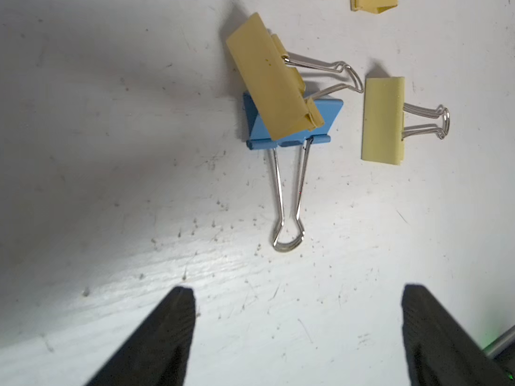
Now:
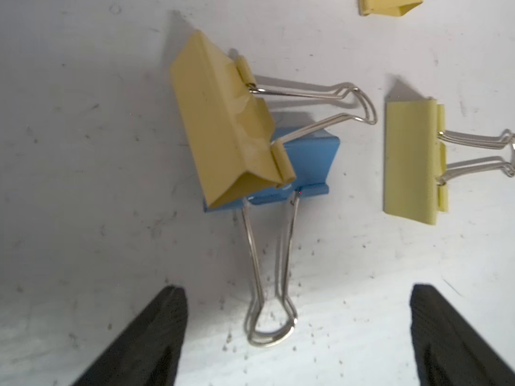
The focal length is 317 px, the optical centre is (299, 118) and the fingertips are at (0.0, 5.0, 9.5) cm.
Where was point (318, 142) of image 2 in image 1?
[329, 103]
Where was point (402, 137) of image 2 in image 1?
[378, 105]
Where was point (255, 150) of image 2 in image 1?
[302, 101]
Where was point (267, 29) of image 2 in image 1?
[289, 15]
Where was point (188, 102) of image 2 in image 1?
[248, 66]
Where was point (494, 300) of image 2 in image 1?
[427, 226]
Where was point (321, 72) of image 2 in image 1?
[324, 51]
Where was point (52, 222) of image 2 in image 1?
[140, 154]
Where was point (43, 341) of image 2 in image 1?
[133, 245]
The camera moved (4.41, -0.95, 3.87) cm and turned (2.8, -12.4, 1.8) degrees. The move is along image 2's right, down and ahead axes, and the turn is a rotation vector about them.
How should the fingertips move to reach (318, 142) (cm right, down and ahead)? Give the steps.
Same point in image 1: (329, 103)
Lens distortion: small
Without the rotation = (329, 103) rotated by (-2.8, 12.4, -1.8) degrees = (400, 116)
Parallax in x = 400 - 318 = 82 px
Pixels from centre = 400 - 299 = 101 px
Depth = (focal length * move right - pixels from centre * move ahead) / parallax = (317 * 4.41 - 101 * 3.87) / 82 = (1397.97 - 390.87) / 82 = 1007.1 / 82 = 12.3 cm
Right of the camera = (x - centre x) * depth / focal length = (318 - 299) * 12.3 / 317 = 0.7 cm
Down from the camera = (y - centre y) * depth / focal length = (142 - 118) * 12.3 / 317 = 0.9 cm
From the fingertips = (right, down, depth) - fingertips = (0.7, 0.9, 12.3) - (0.0, 5.0, 9.5) = (0.7, -4.1, 2.8) cm
Between the fingers? no
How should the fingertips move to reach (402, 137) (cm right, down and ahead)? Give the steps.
Same point in image 1: (378, 105)
Lens distortion: small
Without the rotation = (378, 105) rotated by (-2.8, 12.4, -1.8) degrees = (456, 116)
Parallax in x = 456 - 402 = 54 px
Pixels from centre = 456 - 299 = 157 px
Depth = (focal length * move right - pixels from centre * move ahead) / parallax = (317 * 4.41 - 157 * 3.87) / 54 = (1397.97 - 607.59) / 54 = 790.38 / 54 = 14.6 cm
Right of the camera = (x - centre x) * depth / focal length = (402 - 299) * 14.6 / 317 = 4.7 cm
Down from the camera = (y - centre y) * depth / focal length = (137 - 118) * 14.6 / 317 = 0.9 cm
From the fingertips = (right, down, depth) - fingertips = (4.7, 0.9, 14.6) - (0.0, 5.0, 9.5) = (4.7, -4.1, 5.1) cm
Between the fingers? no
